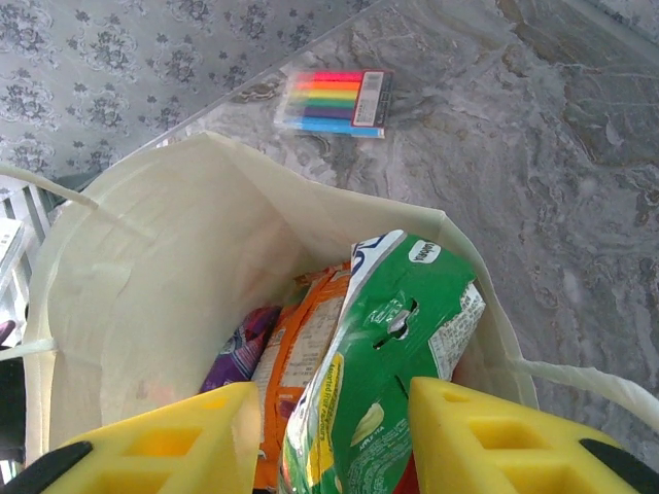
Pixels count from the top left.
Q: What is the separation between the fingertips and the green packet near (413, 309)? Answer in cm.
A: That's about 4.3 cm.
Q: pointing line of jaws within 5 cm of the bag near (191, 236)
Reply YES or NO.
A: NO
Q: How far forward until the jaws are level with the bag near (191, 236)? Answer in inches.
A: Approximately 6.1 in.
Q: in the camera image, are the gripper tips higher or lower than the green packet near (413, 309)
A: In the camera image, the gripper tips appear lower than the green packet near (413, 309).
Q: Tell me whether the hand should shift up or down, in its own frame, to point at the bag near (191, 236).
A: It's down.
